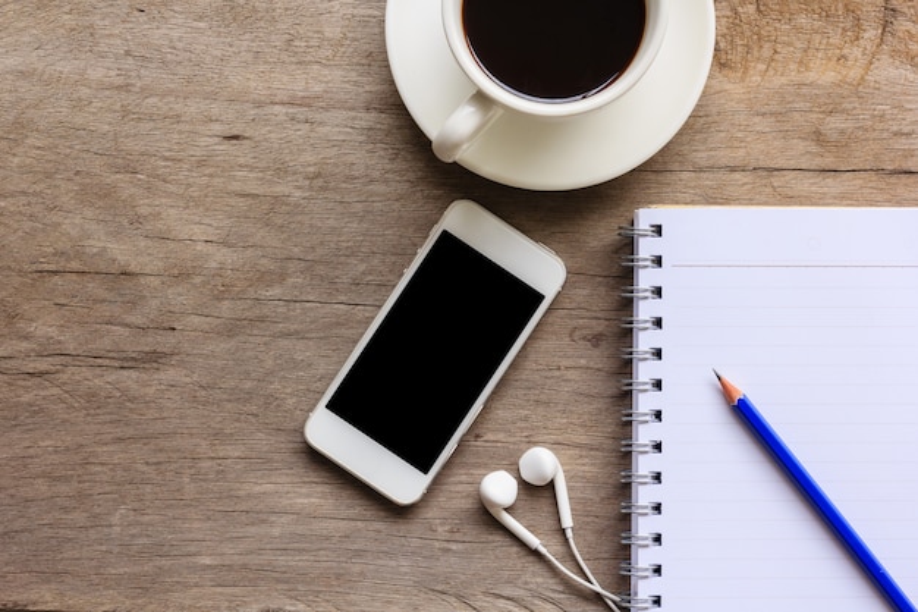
### How far off is point (895, 307) from whoever took this picture? (in cm) Round it. Just the number.
65

### Measure the earbud at (546, 473) to the metal spiral binding at (643, 416), straight line. (in cm) Round it. Just the number.
5

### how far is the coffee cup handle at (465, 126) from the white smartphone at (434, 352) in real life
(in cm) Round it. Just the number.
11

### What is the true 3D distance from point (261, 237) to point (302, 225)? (in cm) Round it. Just the number.
2

